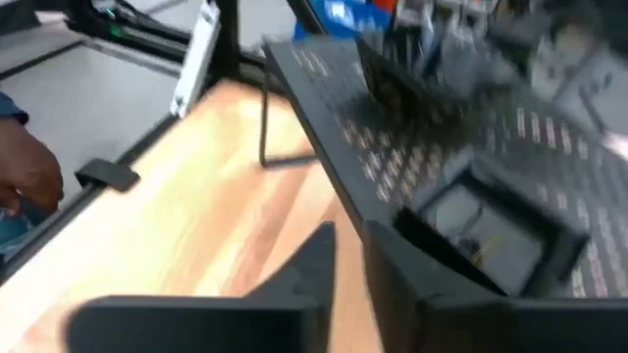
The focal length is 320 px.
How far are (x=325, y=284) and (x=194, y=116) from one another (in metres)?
0.409

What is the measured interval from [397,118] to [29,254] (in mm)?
327

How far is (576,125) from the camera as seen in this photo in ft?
0.821

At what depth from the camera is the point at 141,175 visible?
343 millimetres

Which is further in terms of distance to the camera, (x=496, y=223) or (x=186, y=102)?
(x=186, y=102)

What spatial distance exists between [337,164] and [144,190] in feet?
0.799

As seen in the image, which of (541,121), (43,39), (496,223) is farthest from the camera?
(43,39)

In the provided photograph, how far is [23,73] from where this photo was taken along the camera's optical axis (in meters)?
1.611

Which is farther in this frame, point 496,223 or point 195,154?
point 195,154

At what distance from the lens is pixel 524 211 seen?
0.517ft

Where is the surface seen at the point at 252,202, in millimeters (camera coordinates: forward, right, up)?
(345, -68, -27)

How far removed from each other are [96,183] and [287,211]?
20.1 cm

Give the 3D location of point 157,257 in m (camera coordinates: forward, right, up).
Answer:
(0.285, -0.143, -0.072)

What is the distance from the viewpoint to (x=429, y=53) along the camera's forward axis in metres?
0.236

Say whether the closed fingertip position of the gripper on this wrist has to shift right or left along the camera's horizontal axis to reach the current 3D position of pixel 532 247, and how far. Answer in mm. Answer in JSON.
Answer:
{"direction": "right", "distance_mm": 92}

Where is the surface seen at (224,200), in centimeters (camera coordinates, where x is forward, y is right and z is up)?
(33.9, -9.8, -2.4)

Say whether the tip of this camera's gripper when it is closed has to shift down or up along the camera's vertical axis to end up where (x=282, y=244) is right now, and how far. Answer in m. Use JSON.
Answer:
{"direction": "down", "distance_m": 0.048}

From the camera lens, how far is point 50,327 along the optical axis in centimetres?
23.5

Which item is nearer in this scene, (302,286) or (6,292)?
(302,286)

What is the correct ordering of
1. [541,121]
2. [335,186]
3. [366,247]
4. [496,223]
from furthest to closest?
[541,121], [335,186], [496,223], [366,247]

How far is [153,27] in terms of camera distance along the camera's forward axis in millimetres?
518

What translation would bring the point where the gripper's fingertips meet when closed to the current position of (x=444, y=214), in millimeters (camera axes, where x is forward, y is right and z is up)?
(43, 52, 1)

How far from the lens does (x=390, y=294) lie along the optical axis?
7.6 centimetres

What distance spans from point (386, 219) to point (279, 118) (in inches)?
12.84

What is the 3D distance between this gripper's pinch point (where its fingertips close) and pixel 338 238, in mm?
223

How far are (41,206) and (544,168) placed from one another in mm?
458

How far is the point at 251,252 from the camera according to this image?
303 mm
